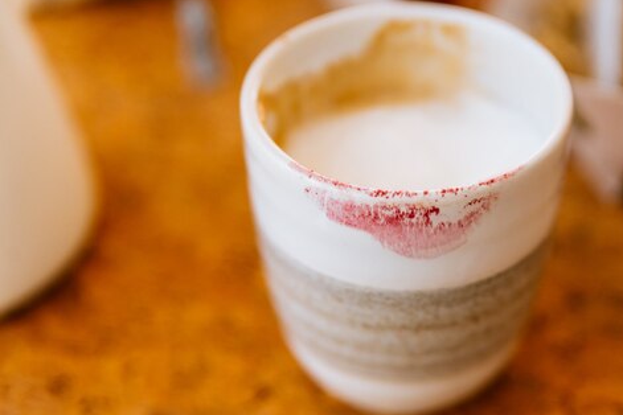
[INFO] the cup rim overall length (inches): 3
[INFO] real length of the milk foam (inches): 3
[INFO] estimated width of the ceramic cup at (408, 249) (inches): 3
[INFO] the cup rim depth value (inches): 15
